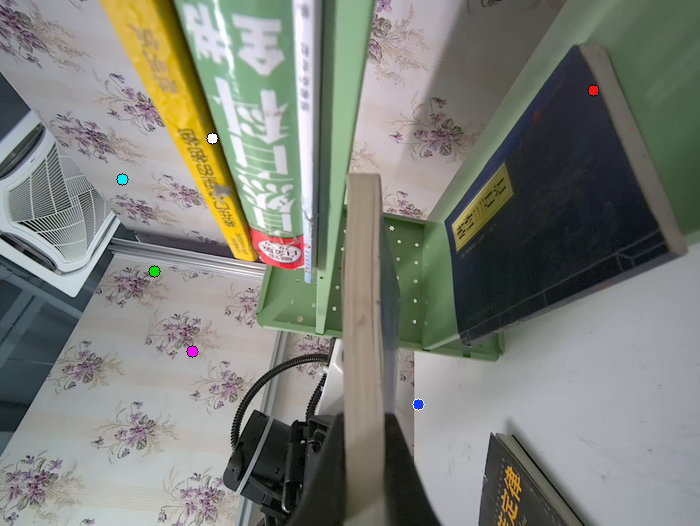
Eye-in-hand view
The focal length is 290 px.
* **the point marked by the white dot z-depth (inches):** 4.0
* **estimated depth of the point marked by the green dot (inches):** 36.2
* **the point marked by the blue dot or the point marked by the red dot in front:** point marked by the red dot
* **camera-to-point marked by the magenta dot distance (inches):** 33.1
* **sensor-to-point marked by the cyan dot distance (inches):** 30.8
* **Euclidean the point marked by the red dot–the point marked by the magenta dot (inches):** 37.3
